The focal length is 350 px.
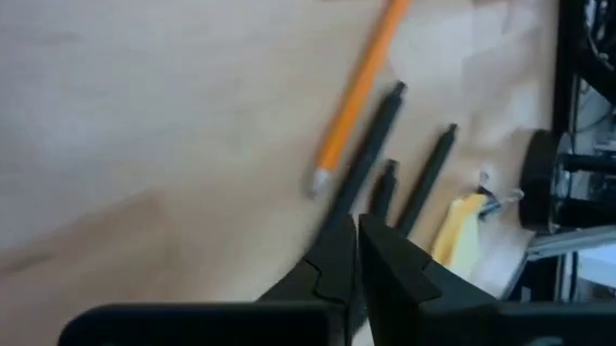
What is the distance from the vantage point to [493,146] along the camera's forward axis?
33.7 centimetres

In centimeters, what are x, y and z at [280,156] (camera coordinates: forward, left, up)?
(14.0, 1.1, 0.7)

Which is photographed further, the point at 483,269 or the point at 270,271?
the point at 483,269

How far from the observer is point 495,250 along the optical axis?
376 mm

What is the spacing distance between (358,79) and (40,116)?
12.3cm

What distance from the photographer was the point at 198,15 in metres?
0.108

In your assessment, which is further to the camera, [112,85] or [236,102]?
[236,102]

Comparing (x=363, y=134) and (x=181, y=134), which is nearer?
(x=181, y=134)

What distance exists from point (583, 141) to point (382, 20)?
18.72 inches

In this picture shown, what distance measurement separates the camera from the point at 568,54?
1.396ft

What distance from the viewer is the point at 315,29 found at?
14.4 centimetres

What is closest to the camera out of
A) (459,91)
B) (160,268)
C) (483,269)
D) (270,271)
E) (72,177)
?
(72,177)

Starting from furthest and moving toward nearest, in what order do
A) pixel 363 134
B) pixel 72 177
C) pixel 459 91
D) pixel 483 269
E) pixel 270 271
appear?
1. pixel 483 269
2. pixel 459 91
3. pixel 363 134
4. pixel 270 271
5. pixel 72 177

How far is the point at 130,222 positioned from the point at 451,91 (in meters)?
0.226

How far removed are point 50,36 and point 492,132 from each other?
1.120ft

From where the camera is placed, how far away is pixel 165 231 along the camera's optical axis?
111mm

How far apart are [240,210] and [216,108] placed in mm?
38

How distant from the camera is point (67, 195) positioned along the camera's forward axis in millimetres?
90

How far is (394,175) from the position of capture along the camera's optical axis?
19.5 cm

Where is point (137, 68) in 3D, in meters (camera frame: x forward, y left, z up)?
(0.098, 0.046, 0.029)

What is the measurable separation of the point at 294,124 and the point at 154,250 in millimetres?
69

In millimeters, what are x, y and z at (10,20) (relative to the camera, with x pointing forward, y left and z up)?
(78, 64, 33)

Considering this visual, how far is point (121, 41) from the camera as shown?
94mm
